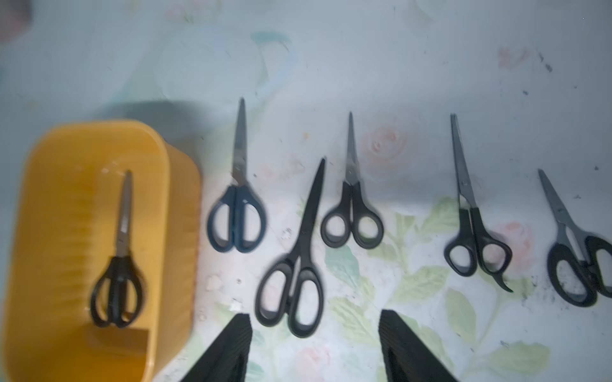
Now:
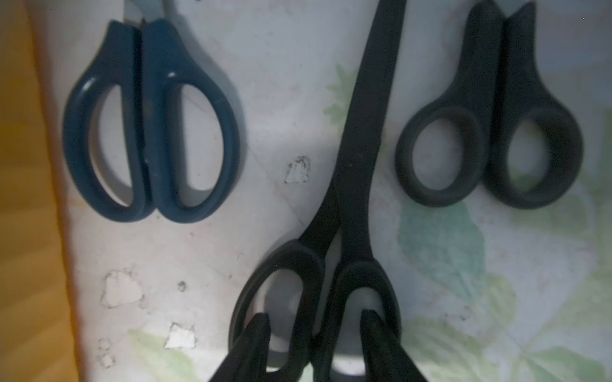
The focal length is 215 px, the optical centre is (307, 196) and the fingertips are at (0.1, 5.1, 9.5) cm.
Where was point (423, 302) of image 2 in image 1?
[336, 289]
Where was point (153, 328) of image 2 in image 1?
[224, 301]
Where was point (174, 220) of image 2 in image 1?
[240, 252]
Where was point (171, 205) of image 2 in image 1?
[240, 246]
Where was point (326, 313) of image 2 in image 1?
[294, 291]
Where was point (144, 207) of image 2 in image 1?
[231, 247]
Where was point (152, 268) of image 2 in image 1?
[228, 273]
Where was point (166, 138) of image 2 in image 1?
[241, 222]
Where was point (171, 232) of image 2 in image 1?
[237, 257]
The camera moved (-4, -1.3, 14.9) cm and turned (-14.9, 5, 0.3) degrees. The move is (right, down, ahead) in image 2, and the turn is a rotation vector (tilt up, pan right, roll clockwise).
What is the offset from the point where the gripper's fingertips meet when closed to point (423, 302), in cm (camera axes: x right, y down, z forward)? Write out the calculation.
In image 1: (336, 289)
Lens distortion: small
Corrected for the turn = (336, 289) rotated by (14.9, -5, -0.3) degrees = (316, 228)
Shift in x = 316 − 423 = -107 px
Pixels from centre = 316 − 307 = 9 px
Depth = (focal length × move right − pixels from centre × move ahead) ÷ shift = (215 × (-4) − 9 × 14.9) ÷ (-107) = (-860 − 134.1) ÷ (-107) = -994.1 ÷ (-107) = 9.3 cm
Right of the camera ≈ 5.0 cm
Down from the camera ≈ 4.3 cm
From the fingertips = (right, down, depth) − fingertips = (5.0, 4.3, 9.3) − (0.1, 5.1, 9.5) = (4.9, -0.8, -0.2) cm
Would the fingertips close on that exact spot? maybe
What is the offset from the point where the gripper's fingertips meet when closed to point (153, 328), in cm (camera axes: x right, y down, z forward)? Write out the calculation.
In image 1: (224, 301)
Lens distortion: small
Corrected for the turn = (224, 301) rotated by (14.9, -5, -0.3) degrees = (210, 241)
Shift in y = 241 − 328 = -87 px
Pixels from centre = 241 − 196 = 45 px
Depth = (focal length × move down − pixels from centre × move ahead) ÷ shift = (215 × (-1.3) − 45 × 14.9) ÷ (-87) = (-279.5 − 670.5) ÷ (-87) = -950 ÷ (-87) = 10.9 cm
Right of the camera ≈ -7.9 cm
Down from the camera ≈ 6.2 cm
From the fingertips = (right, down, depth) − fingertips = (-7.9, 6.2, 10.9) − (0.1, 5.1, 9.5) = (-8.0, 1.1, 1.4) cm
Would the fingertips close on that exact spot? no
